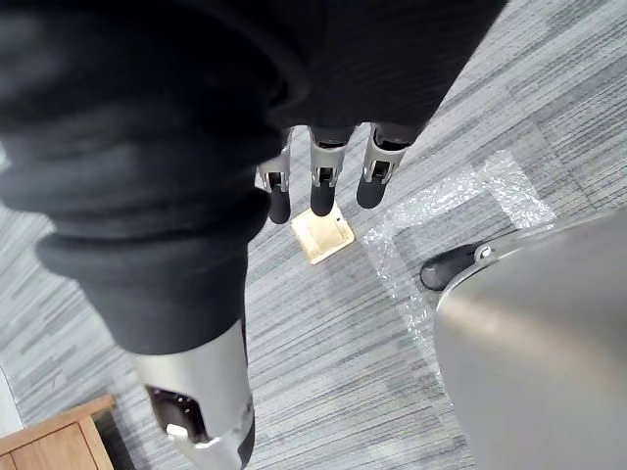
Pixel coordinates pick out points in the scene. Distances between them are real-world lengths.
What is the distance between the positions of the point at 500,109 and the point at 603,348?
56.0 centimetres

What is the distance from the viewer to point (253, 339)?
0.74m

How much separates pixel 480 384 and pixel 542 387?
0.088 ft

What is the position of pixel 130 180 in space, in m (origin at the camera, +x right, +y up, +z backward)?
(-0.025, 0.010, -0.043)

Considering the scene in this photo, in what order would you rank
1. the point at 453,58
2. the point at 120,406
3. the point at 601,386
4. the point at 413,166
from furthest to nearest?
the point at 120,406 > the point at 413,166 > the point at 601,386 > the point at 453,58

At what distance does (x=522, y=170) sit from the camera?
522 mm

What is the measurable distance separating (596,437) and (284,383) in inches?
25.93

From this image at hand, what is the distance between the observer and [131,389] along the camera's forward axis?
857 millimetres

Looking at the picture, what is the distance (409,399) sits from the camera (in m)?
0.59

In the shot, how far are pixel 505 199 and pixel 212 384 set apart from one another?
612 mm

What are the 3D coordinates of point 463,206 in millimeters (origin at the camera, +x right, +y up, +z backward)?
(297, 78, -555)

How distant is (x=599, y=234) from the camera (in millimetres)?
125

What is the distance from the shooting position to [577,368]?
4.85 inches

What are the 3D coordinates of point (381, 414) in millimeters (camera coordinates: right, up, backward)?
(158, -348, -615)

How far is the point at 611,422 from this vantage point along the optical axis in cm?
11.3

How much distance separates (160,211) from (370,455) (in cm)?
75.0

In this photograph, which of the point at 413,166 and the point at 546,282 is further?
the point at 413,166

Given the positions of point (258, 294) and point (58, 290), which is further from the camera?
point (58, 290)

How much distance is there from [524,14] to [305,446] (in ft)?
3.22

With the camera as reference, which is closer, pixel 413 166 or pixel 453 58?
pixel 453 58

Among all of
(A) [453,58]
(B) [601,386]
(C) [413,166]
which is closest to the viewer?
(A) [453,58]

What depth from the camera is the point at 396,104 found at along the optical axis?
7.5 cm

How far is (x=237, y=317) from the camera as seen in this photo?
0.07m
